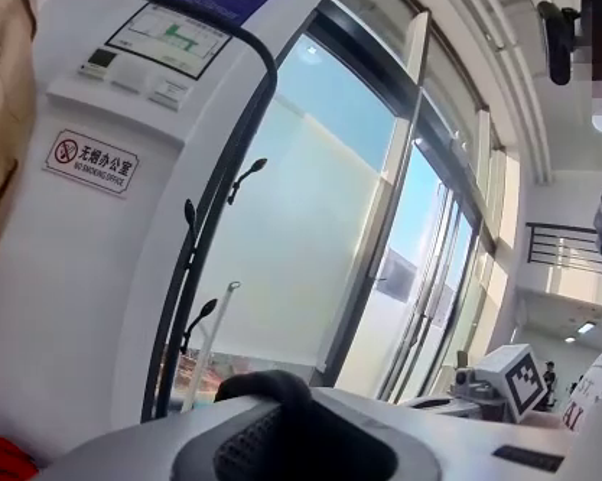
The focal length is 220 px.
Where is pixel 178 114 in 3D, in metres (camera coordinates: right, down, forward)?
(-0.305, -0.333, 0.495)

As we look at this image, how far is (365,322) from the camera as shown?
134.6 cm

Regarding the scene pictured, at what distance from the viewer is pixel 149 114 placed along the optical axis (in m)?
0.458

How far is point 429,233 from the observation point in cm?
171.0

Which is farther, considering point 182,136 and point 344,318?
point 344,318

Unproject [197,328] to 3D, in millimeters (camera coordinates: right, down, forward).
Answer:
(-468, 380, 857)

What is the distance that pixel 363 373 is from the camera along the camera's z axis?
1393mm

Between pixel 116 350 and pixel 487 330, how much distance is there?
3.766 m

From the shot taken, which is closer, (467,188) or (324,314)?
(324,314)

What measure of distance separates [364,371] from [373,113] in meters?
1.841

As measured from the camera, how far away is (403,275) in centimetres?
152.6

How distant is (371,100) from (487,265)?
286.7cm

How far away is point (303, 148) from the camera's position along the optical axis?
112.0 centimetres

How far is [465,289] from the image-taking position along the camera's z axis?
2061mm

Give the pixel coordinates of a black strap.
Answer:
(292, 397)

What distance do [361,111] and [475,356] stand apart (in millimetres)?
3288

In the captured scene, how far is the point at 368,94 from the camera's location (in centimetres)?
137.8

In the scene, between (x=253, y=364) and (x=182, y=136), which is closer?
(x=182, y=136)
